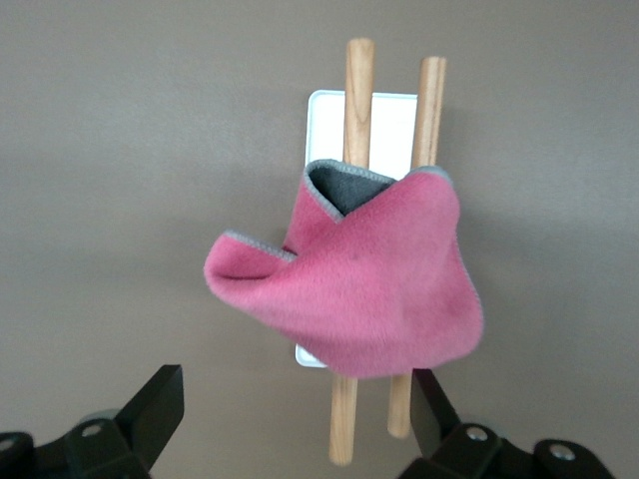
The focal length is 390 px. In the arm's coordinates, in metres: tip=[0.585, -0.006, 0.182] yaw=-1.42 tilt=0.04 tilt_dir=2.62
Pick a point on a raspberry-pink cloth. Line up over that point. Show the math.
Raspberry-pink cloth: pixel (369, 289)
Where the gripper would land: (306, 347)
Error right in the image ≈ 0.033 m
Error up in the image ≈ 0.033 m
Image right, in the arm's axes = (cos(yaw), sin(yaw)) = (cos(-1.42), sin(-1.42)) = (0.150, -0.989)
Image up, in the arm's axes = (-sin(yaw), cos(yaw)) = (0.989, 0.150)
Move = error right · image right + error up · image up = 0.033 · (0.150, -0.989) + 0.033 · (0.989, 0.150) = (0.038, -0.028) m
Goal = tip + move = (0.585, -0.006) + (0.038, -0.028) = (0.623, -0.034) m
Distance to move = √(0.038² + (-0.028)²) = 0.047 m
Lined up already (within 0.02 m)? 0.047 ≥ 0.02, so no
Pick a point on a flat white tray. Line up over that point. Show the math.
Flat white tray: pixel (395, 119)
Where the gripper would land: (306, 347)
Error right in the image ≈ 0.068 m
Error up in the image ≈ 0.144 m
Image right, in the arm's axes = (cos(yaw), sin(yaw)) = (cos(-1.42), sin(-1.42)) = (0.150, -0.989)
Image up, in the arm's axes = (-sin(yaw), cos(yaw)) = (0.989, 0.150)
Move = error right · image right + error up · image up = 0.068 · (0.150, -0.989) + 0.144 · (0.989, 0.150) = (0.153, -0.046) m
Goal = tip + move = (0.585, -0.006) + (0.153, -0.046) = (0.738, -0.052) m
Distance to move = √(0.153² + (-0.046)²) = 0.160 m
Lined up already (within 0.02 m)? 0.160 ≥ 0.02, so no
